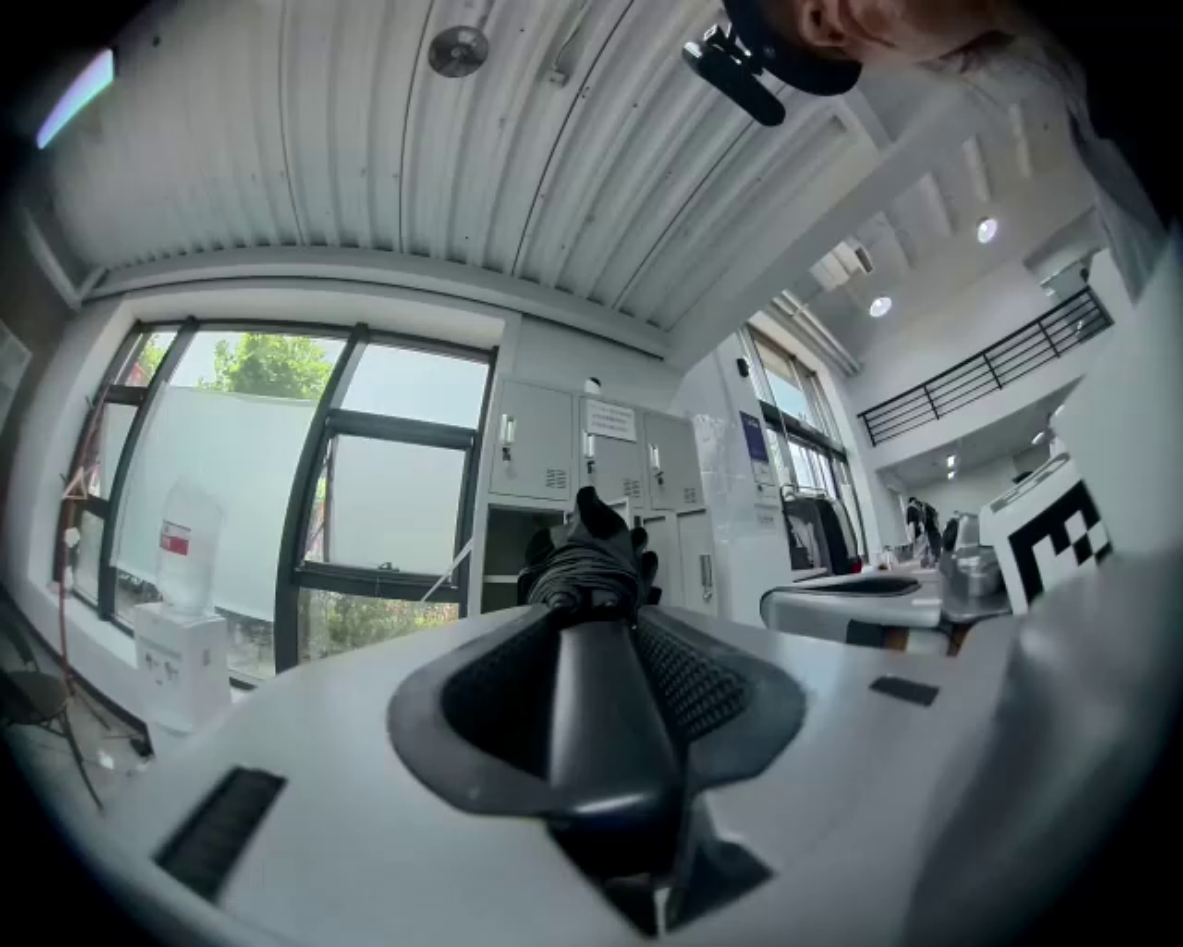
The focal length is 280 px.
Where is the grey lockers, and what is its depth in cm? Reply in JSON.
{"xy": [553, 463], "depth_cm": 90.3}
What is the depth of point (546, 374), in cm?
153.1
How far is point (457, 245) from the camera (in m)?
1.273
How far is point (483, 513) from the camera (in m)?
0.763
